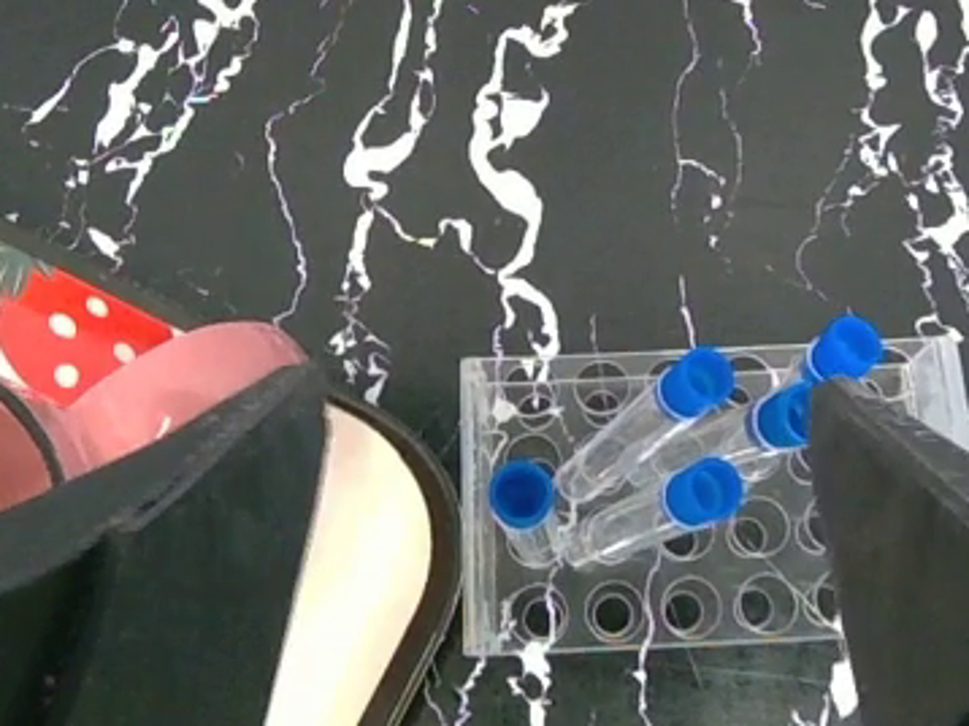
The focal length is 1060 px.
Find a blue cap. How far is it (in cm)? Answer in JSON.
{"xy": [696, 386], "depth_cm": 22.3}
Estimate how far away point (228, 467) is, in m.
0.11
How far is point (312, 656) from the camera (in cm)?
28.0
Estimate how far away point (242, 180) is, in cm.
33.6
